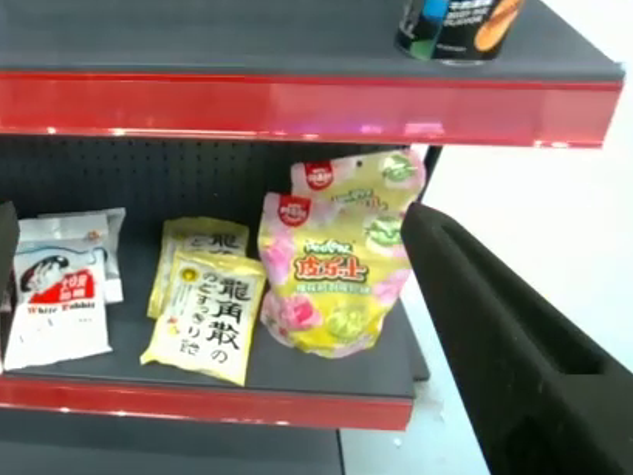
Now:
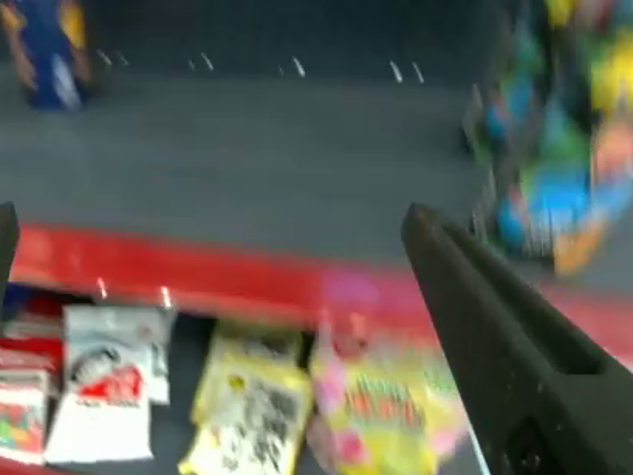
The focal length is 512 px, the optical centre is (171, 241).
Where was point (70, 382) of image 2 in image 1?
[22, 293]
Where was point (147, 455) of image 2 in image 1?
[107, 349]
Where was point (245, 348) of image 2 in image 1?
[195, 245]
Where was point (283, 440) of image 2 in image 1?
[239, 320]
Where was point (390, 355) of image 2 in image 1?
[333, 214]
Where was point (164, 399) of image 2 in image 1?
[119, 298]
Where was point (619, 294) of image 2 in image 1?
[533, 70]
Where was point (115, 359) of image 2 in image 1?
[65, 266]
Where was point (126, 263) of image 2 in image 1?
[62, 96]
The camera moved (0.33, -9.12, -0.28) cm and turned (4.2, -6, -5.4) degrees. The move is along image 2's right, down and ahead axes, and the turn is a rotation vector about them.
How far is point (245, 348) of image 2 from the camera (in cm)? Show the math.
Same point in image 1: (195, 245)
Lens distortion: small
Corrected for the turn = (195, 245) rotated by (-4.2, 6, 5.4) degrees = (247, 288)
Parallax in y = 288 - 348 = -60 px
Pixels from centre = 288 - 241 = 47 px
Depth = (focal length * move down - pixels from centre * move ahead) / parallax = (512 * (-9.12) - 47 * (-0.28)) / (-60) = (-4669.44 - (-13.16)) / (-60) = -4656.28 / (-60) = 77.6 cm
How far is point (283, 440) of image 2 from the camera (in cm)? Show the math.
Same point in image 1: (239, 320)
Lens distortion: small
Corrected for the turn = (239, 320) rotated by (-4.2, 6, 5.4) degrees = (286, 370)
Parallax in y = 370 - 440 = -70 px
Pixels from centre = 370 - 241 = 129 px
Depth = (focal length * move down - pixels from centre * move ahead) / parallax = (512 * (-9.12) - 129 * (-0.28)) / (-70) = (-4669.44 - (-36.12)) / (-70) = -4633.32 / (-70) = 66.2 cm
